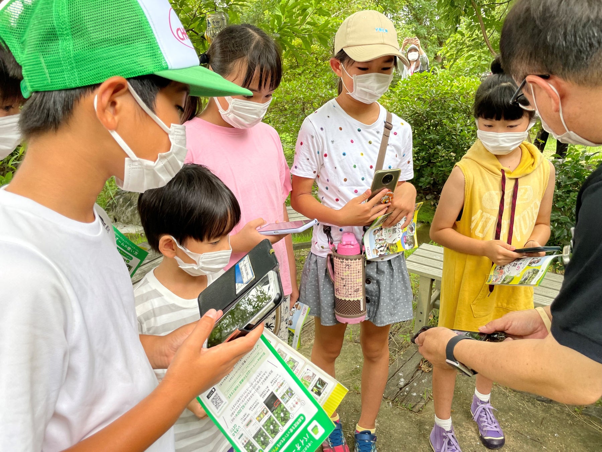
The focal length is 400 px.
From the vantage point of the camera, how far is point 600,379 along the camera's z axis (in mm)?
1031

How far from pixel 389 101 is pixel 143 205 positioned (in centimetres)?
592

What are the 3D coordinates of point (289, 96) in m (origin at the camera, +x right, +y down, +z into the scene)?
(-0.17, -1.83, 5.63)

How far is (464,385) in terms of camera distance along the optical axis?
3.03 metres

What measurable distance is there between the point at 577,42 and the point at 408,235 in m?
1.40

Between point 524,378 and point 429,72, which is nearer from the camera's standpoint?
point 524,378

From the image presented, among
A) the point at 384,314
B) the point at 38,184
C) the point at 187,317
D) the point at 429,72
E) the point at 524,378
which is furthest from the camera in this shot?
the point at 429,72

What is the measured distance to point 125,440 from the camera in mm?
848

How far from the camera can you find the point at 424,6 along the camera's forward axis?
42.4ft

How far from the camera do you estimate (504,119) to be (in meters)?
2.16

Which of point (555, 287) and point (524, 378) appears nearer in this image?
point (524, 378)

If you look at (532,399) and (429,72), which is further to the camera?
(429,72)

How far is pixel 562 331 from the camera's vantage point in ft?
3.52

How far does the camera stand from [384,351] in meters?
2.43

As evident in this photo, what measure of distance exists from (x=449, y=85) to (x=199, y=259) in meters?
5.74

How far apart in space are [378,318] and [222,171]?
1.17 metres

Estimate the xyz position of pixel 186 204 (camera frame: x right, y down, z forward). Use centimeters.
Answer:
(-45, -8, 155)

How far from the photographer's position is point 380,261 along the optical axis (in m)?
2.24

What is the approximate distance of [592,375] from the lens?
3.40 feet

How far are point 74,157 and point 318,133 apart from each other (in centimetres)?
147

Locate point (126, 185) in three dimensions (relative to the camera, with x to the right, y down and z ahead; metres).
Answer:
(-0.46, -0.11, 1.05)

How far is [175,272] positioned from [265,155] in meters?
0.80

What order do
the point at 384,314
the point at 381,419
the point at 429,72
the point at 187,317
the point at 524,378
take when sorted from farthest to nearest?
1. the point at 429,72
2. the point at 381,419
3. the point at 384,314
4. the point at 187,317
5. the point at 524,378
